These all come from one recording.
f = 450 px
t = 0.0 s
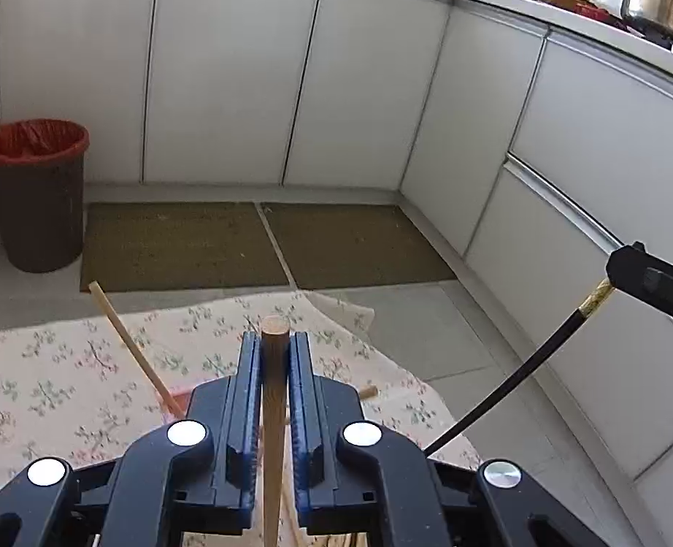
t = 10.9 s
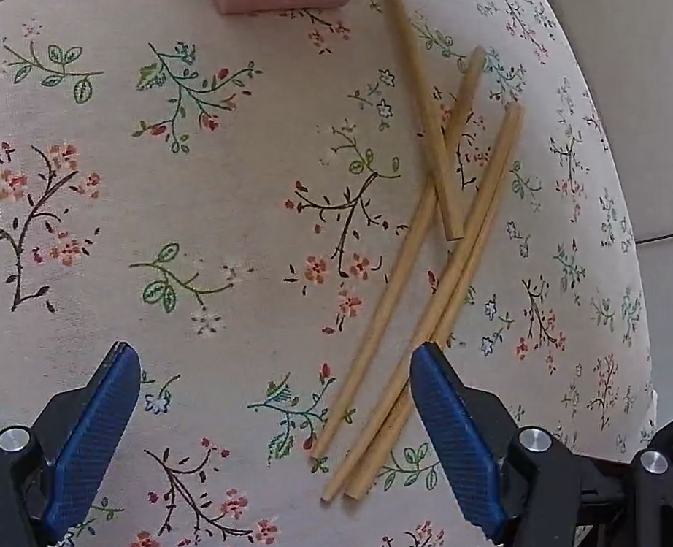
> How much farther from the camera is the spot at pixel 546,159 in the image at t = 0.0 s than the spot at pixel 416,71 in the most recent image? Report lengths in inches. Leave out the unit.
27
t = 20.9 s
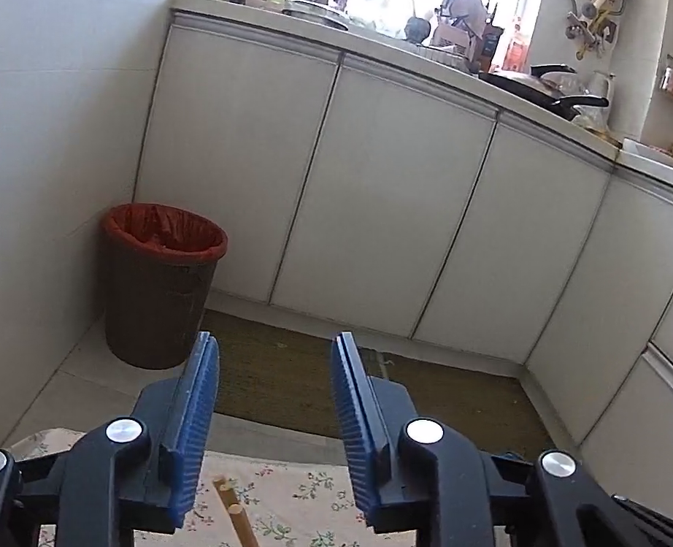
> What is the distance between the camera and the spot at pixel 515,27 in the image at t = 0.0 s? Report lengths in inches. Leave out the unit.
36
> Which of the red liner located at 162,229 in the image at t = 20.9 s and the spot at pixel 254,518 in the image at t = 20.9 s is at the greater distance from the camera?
red liner located at 162,229 in the image at t = 20.9 s
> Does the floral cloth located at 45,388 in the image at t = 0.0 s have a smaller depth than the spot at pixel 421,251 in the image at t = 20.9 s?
yes
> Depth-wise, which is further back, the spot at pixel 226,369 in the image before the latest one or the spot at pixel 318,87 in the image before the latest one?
spot at pixel 318,87 in the image before the latest one
